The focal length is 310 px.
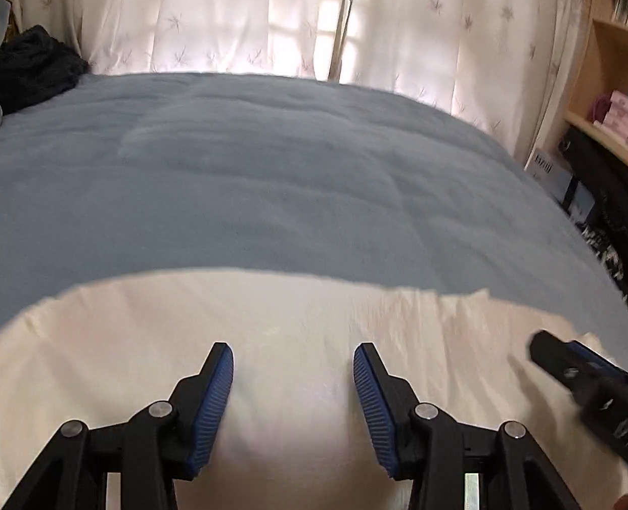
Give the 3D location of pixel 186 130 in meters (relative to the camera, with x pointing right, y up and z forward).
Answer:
(-0.190, 0.193, 0.422)

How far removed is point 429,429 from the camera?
7.3 centimetres

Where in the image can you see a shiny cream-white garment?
(170, 335)

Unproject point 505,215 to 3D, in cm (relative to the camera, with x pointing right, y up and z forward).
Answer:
(29.5, 6.5, 41.4)

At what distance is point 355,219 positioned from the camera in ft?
1.081

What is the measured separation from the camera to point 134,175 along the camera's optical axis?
32.2 cm

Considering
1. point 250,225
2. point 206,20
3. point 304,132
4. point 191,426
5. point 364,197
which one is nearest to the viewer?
point 191,426

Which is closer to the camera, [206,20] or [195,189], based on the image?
[195,189]

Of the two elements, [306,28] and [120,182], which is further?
[306,28]

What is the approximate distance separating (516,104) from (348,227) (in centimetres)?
94.5

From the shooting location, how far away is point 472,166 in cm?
53.6

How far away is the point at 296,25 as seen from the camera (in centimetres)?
79.5

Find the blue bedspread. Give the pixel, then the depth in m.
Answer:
[240,173], 0.354 m

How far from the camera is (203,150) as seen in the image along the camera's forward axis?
15.04 inches

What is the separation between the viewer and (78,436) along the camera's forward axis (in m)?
0.057

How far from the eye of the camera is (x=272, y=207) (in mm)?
320

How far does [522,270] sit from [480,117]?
842 millimetres

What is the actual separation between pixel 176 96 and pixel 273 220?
480 mm

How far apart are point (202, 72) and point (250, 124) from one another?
0.556 metres
